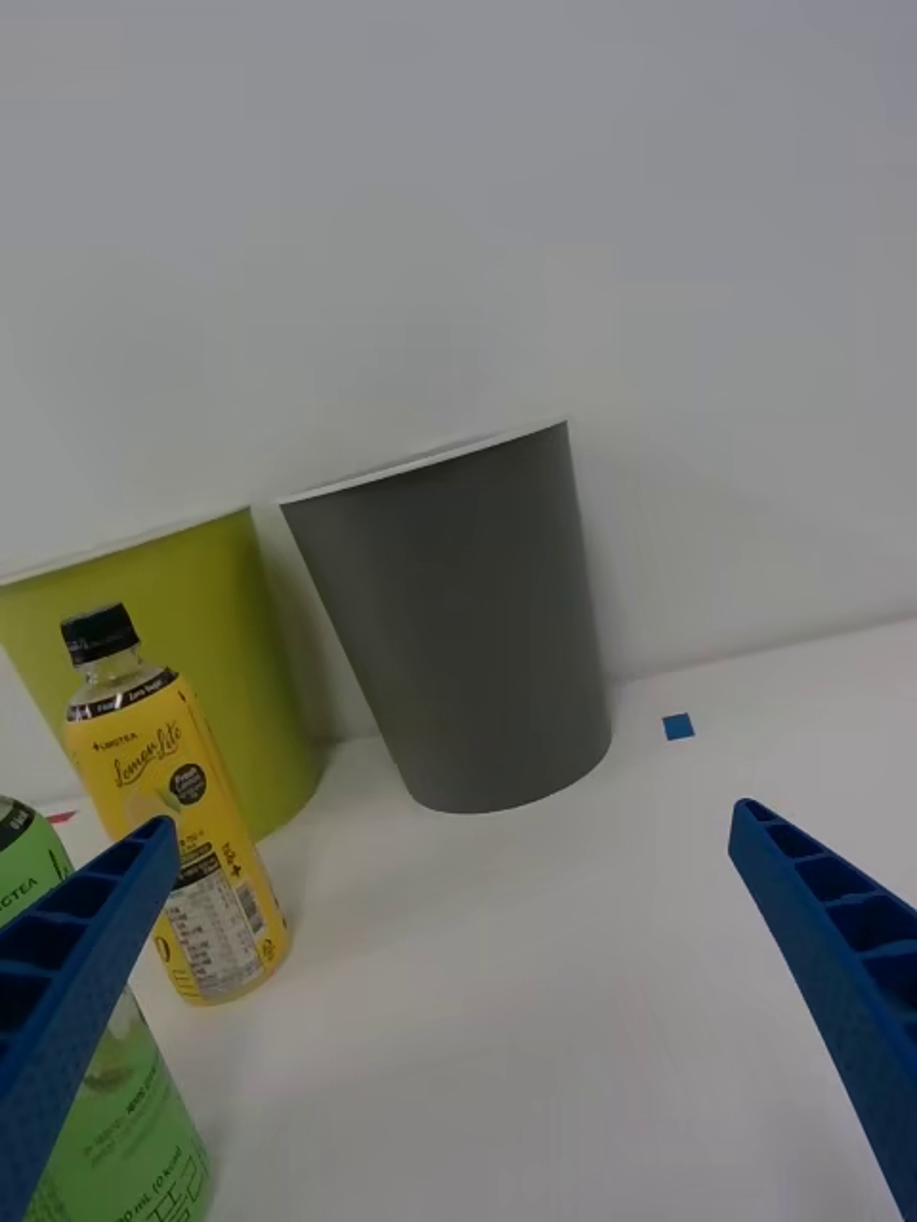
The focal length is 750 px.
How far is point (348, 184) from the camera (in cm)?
54.4
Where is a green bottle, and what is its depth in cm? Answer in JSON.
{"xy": [86, 1127], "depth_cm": 23.6}
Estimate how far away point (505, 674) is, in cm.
46.1
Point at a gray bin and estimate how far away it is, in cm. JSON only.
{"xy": [470, 631], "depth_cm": 44.9}
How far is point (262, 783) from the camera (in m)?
0.537
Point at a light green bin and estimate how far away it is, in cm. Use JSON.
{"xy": [184, 652], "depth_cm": 48.6}
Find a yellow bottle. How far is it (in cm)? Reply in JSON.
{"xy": [205, 825], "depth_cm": 36.4}
